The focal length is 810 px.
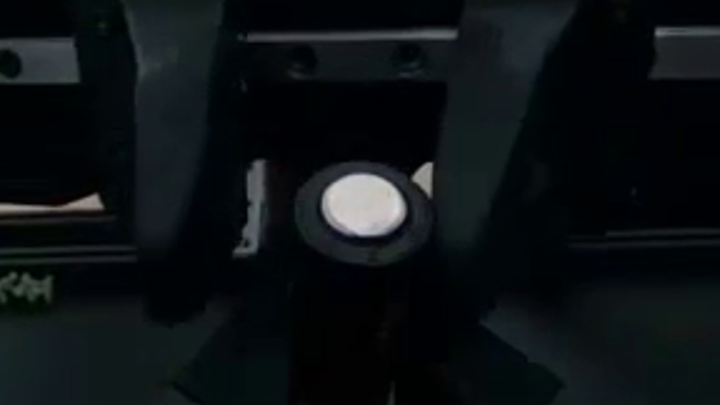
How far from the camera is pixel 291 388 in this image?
8.1 centimetres

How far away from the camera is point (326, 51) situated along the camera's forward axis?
0.497 ft

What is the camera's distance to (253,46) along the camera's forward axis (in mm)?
150

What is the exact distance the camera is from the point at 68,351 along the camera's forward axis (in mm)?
446

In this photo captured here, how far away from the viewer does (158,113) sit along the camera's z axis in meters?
0.101

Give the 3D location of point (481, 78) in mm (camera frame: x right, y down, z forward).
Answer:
(15, -16, 107)

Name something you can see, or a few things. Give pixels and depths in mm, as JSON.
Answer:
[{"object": "dark battery", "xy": [353, 323], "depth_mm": 85}]

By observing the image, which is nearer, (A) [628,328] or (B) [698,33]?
(B) [698,33]

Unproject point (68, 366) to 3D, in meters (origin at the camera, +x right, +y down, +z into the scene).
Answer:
(-0.162, 0.091, 0.435)

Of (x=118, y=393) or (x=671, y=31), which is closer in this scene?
(x=671, y=31)

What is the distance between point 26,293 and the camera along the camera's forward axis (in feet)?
1.586

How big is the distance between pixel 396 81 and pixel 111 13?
0.185 ft

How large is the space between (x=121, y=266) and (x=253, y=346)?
44.6 cm

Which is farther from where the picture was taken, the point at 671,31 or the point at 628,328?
the point at 628,328

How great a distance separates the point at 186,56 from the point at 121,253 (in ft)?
1.401

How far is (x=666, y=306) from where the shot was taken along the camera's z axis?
498 mm

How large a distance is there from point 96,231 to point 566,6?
46.9 centimetres

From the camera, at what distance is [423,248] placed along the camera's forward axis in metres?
0.082
